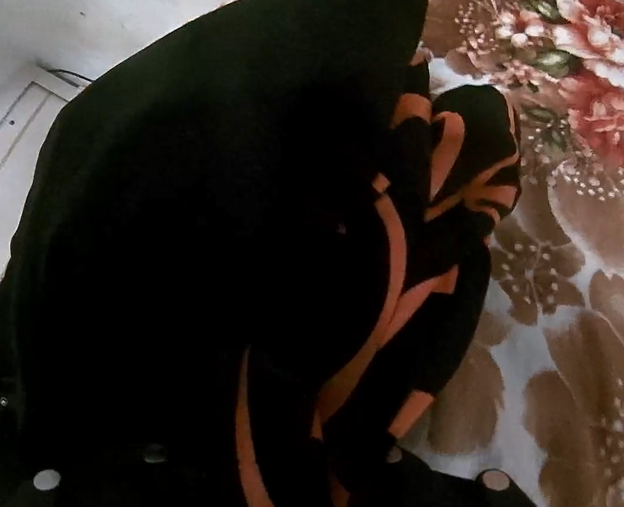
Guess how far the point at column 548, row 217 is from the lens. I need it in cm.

23.4 centimeters

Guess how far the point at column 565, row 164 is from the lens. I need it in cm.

24.6 centimeters

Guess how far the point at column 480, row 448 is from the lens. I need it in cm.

17.9 centimeters

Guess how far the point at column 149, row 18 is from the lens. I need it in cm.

68.1 centimeters

